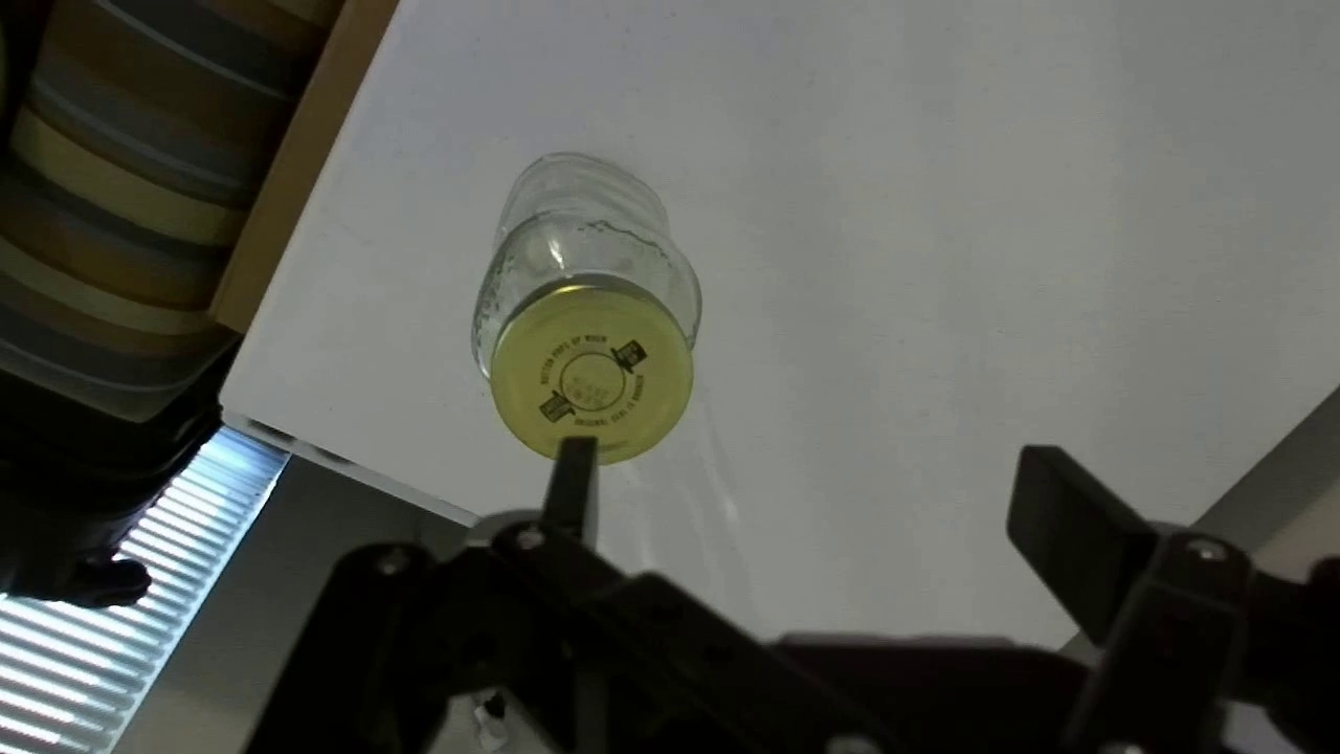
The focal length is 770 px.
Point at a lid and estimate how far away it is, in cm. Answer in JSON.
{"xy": [593, 359], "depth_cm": 24.0}
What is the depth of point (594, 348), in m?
0.238
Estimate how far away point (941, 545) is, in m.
0.531
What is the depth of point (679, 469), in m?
0.479
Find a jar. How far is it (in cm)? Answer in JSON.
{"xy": [588, 307], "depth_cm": 23.5}
